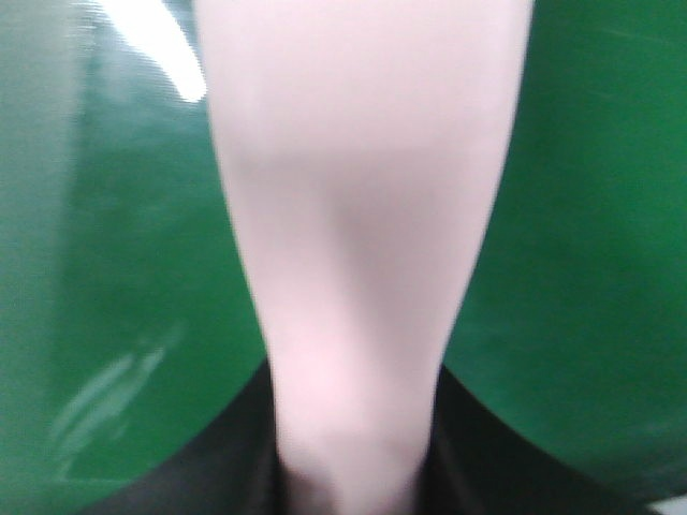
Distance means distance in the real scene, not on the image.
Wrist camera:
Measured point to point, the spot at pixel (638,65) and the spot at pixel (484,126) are 15.7 cm apart.
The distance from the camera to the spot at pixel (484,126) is 9.0 cm.
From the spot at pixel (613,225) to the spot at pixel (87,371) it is 23.7 cm.
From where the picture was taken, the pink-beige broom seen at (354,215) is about 7.4 cm away.
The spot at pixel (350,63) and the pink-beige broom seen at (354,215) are 2.0 cm apart.
